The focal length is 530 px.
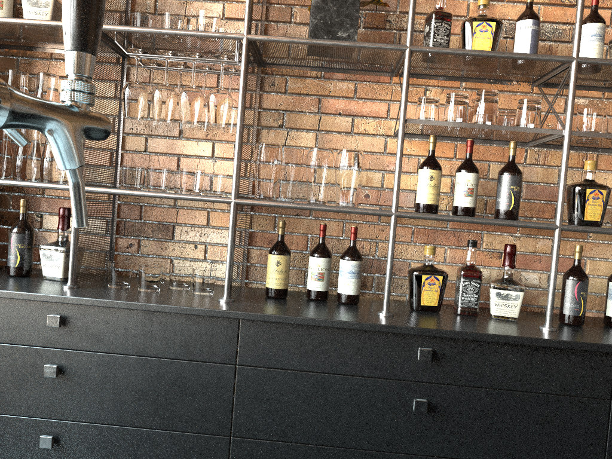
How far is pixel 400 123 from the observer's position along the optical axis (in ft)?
5.99

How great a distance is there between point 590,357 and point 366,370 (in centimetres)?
72

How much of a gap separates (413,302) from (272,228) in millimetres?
654

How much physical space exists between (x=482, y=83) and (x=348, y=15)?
2.17 feet

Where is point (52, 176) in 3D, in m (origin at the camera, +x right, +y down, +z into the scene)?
(-0.95, -0.20, 1.98)

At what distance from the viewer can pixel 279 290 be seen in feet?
6.55

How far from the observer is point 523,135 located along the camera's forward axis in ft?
7.12

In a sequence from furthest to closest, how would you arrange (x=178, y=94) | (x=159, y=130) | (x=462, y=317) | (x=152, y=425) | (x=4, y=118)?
(x=159, y=130) > (x=178, y=94) > (x=462, y=317) > (x=152, y=425) > (x=4, y=118)

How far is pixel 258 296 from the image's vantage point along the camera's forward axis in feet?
6.67

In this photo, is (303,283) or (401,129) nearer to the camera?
(401,129)

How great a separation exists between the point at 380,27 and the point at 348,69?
216mm

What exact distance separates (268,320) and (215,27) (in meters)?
1.06

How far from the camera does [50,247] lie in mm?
1989

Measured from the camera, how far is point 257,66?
7.21 feet

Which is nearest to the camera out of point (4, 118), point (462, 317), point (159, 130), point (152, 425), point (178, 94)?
point (4, 118)

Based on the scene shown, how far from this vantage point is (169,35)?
1.92 metres

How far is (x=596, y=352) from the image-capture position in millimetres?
1710

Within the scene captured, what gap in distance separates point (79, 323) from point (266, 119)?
1.07 metres

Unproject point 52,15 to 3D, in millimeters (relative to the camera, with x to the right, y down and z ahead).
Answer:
(-945, -800, 1979)

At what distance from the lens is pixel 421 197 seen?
6.47ft

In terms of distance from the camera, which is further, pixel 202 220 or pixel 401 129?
pixel 202 220

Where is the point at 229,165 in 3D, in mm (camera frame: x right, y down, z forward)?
(-322, -267, 2221)

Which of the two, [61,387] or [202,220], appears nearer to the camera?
[61,387]
